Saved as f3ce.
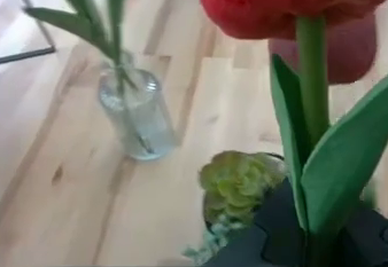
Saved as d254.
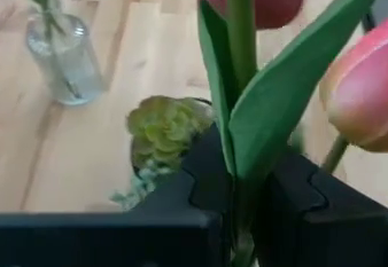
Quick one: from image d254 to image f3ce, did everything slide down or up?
down
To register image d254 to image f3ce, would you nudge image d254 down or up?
down
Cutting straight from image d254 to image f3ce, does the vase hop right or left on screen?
right
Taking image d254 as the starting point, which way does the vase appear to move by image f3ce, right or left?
right
